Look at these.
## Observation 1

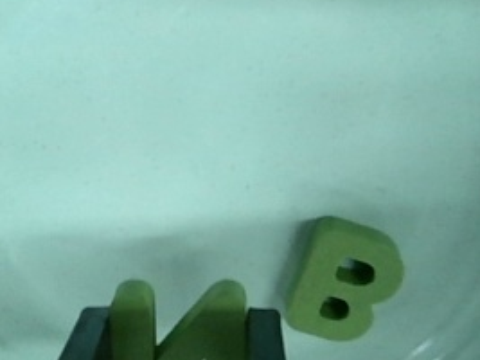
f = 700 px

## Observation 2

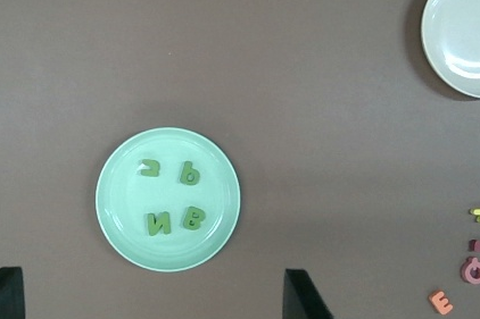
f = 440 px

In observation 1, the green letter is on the right.
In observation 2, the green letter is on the left.
